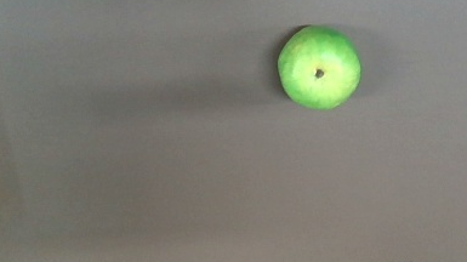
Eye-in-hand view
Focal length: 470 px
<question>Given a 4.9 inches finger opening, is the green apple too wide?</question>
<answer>No</answer>
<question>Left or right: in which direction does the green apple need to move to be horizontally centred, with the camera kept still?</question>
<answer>Left</answer>
